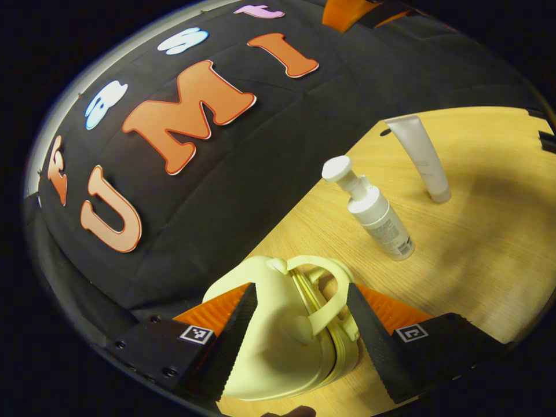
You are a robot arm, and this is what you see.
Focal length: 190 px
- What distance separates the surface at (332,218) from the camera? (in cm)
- 45.4 centimeters
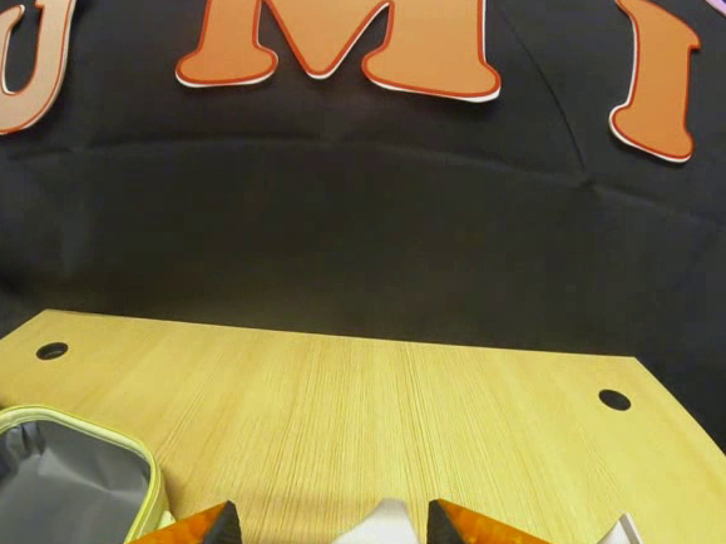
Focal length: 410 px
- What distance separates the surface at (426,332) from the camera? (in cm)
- 56.4 centimeters
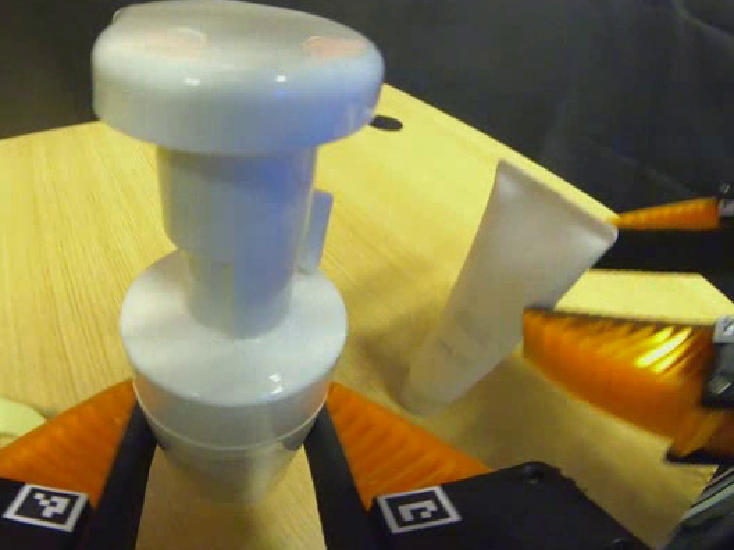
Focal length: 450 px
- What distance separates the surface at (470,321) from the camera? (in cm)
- 21.9 centimeters
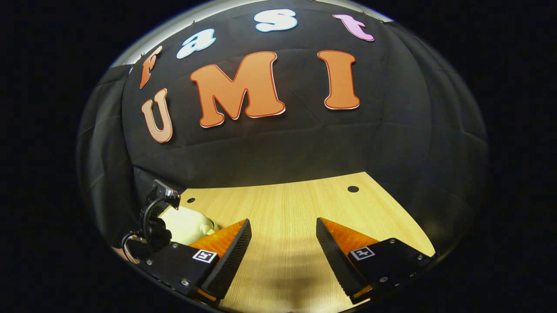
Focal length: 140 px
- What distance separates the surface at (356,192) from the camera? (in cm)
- 53.5 centimeters
